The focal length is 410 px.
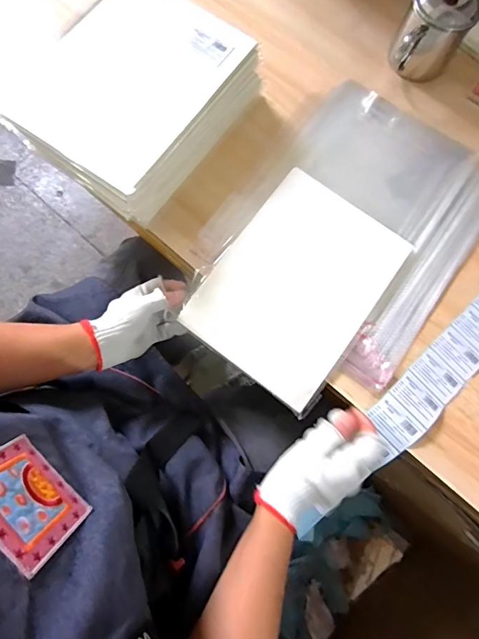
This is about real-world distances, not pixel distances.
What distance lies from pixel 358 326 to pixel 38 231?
1.26 m

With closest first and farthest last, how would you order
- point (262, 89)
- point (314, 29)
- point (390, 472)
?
point (262, 89), point (314, 29), point (390, 472)

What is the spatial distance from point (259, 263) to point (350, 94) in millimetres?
302

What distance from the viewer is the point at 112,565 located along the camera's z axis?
0.913 feet

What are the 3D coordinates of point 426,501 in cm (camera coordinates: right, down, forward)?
(40.7, 39.8, 92.3)

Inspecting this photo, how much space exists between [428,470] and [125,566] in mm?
372

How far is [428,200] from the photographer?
1.872 ft

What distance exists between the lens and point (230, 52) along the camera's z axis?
0.49 m

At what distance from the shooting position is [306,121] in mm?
583

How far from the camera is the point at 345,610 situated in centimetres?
109.9

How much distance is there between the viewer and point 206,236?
0.53 m

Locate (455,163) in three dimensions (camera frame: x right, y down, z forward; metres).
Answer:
(0.303, -0.219, 0.586)

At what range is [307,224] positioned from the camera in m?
0.53

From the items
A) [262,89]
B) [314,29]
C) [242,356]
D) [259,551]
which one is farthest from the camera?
[314,29]

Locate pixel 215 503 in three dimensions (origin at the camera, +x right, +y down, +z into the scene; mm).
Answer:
(-29, 211, 470)

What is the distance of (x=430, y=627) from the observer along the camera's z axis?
87.3cm

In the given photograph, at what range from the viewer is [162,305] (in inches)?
19.81

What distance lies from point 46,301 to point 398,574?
108.0cm

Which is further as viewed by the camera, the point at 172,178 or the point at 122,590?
the point at 172,178

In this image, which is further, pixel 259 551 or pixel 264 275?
pixel 264 275

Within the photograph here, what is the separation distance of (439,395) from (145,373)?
0.39m

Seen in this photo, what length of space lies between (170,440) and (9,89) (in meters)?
0.70

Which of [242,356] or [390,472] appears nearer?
[242,356]
